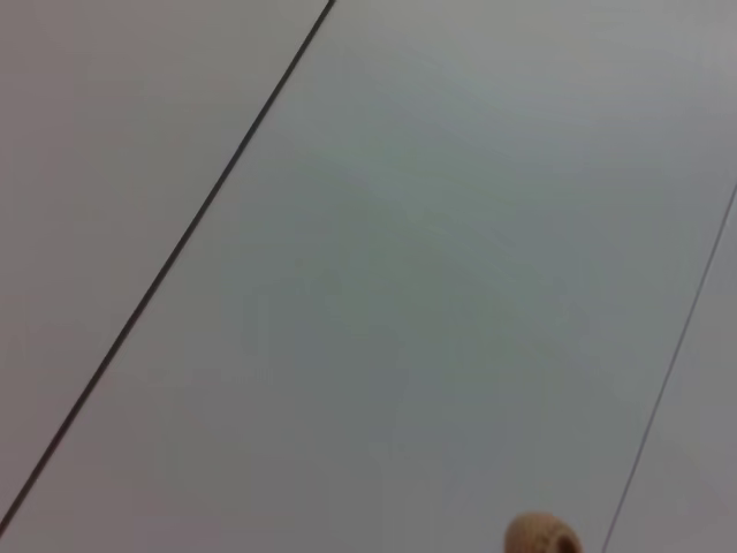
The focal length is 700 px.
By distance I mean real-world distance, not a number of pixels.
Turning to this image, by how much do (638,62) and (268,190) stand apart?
1.054 feet

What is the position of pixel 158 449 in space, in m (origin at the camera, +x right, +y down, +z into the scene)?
(-0.095, 0.080, 0.331)

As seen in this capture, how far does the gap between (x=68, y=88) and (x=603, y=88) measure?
36.0cm

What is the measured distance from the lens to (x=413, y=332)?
40.8 cm

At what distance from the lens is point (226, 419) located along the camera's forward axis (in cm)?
34.8

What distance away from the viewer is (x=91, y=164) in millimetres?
325

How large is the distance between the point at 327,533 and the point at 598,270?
0.260 meters

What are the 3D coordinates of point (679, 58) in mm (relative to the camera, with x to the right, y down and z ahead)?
(248, -172, 551)

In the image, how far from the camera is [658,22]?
21.35 inches

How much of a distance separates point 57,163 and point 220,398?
133mm

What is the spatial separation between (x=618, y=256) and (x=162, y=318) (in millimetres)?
327

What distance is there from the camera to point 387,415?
1.297ft

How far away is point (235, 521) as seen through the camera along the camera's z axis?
34.7cm

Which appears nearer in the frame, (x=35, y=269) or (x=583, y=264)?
(x=35, y=269)

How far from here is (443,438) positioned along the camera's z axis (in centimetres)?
41.5

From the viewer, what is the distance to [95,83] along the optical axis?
1.079 feet

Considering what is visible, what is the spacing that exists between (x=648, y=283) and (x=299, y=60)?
305 mm

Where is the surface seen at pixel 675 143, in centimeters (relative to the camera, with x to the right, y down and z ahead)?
(24.1, -10.4, 54.2)

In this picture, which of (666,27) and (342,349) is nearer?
(342,349)

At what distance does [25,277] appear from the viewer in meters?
0.309

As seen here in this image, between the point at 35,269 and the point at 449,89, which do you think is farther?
the point at 449,89
